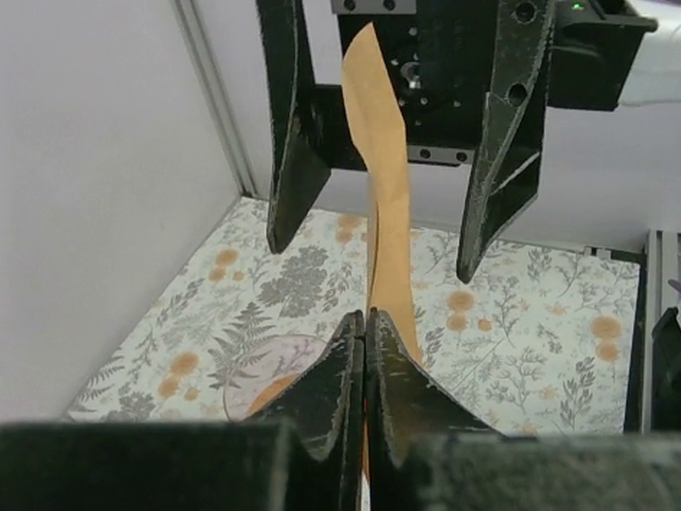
> Now determine: point column 413, row 408 or point column 104, row 383, which is farther from the camera?
Point column 104, row 383.
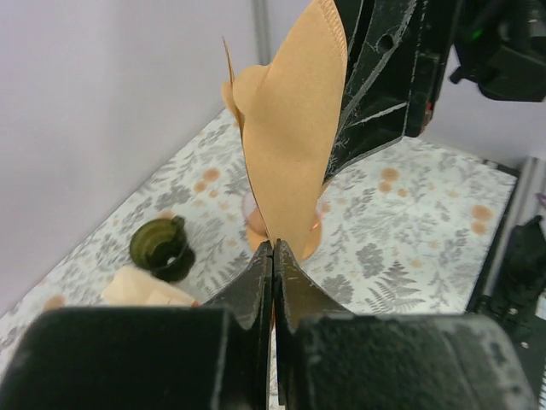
> Now determine: point column 146, row 74 or point column 85, row 80, which is farther from the camera?
Point column 146, row 74.
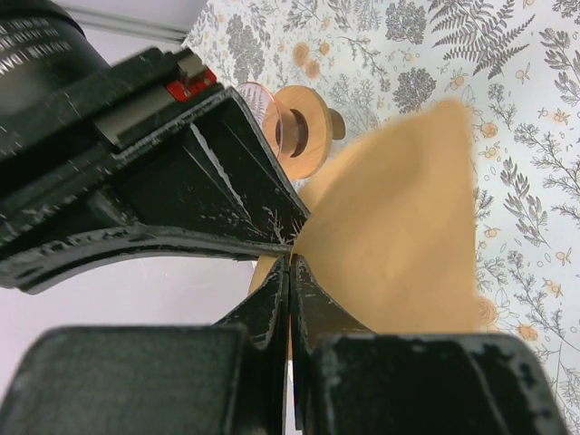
> Now determine: point column 502, row 90 or point column 18, row 174, which is farther from the camera?
Point column 502, row 90.
